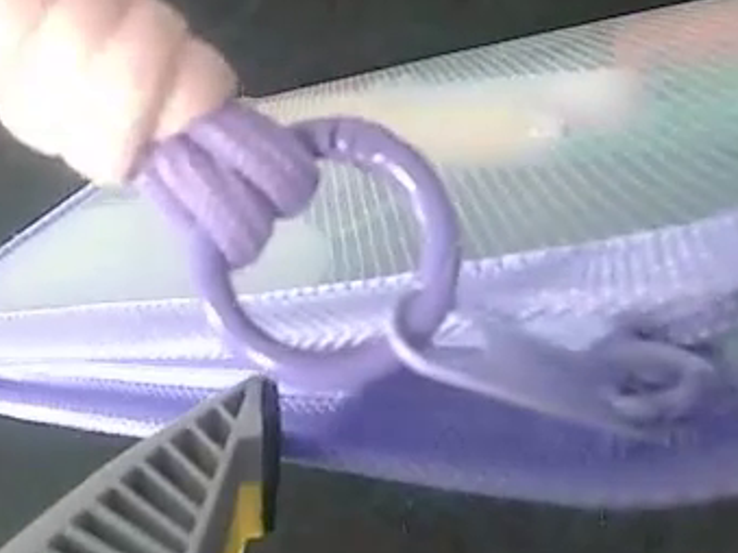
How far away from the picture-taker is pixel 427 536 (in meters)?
0.244

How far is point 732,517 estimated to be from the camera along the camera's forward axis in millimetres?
189

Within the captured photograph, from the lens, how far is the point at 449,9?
250 millimetres

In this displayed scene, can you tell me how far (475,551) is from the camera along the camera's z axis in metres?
0.233

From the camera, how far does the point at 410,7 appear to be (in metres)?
0.259

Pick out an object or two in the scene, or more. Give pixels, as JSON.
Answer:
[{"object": "zip slider", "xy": [617, 382]}]
